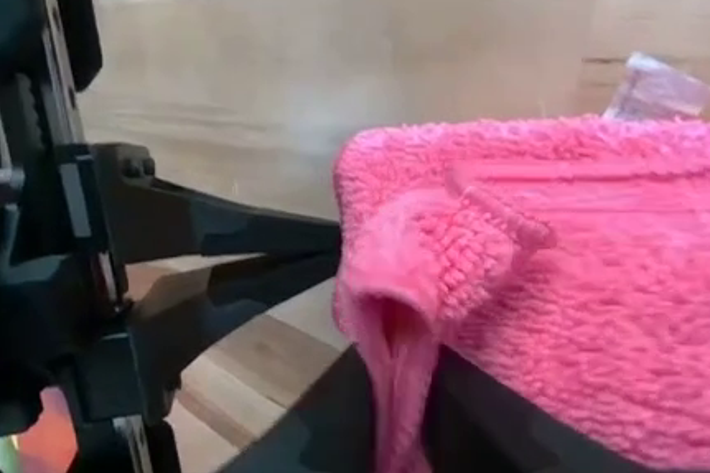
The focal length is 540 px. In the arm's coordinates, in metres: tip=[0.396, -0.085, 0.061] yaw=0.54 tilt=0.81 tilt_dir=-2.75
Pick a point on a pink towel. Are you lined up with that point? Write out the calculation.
Pink towel: at (626, 256)
Spot straight below the gripper: (552, 299)
Error right in the picture ≈ 0.030 m
Error up in the picture ≈ 0.023 m
Picture right, in the arm's axes = (cos(yaw), sin(yaw)) = (cos(0.54), sin(0.54)) = (0.858, 0.514)
Picture up, in the arm's axes = (-sin(yaw), cos(yaw)) = (-0.514, 0.858)
Move = error right × picture right + error up × picture up = 0.030 × (0.858, 0.514) + 0.023 × (-0.514, 0.858) = (0.014, 0.035) m
Goal = tip + move = (0.396, -0.085) + (0.014, 0.035) = (0.410, -0.050) m
Length of the move = √(0.014² + 0.035²) = 0.038 m
Lined up (within 0.02 m)? 0.038 ≥ 0.02, so no
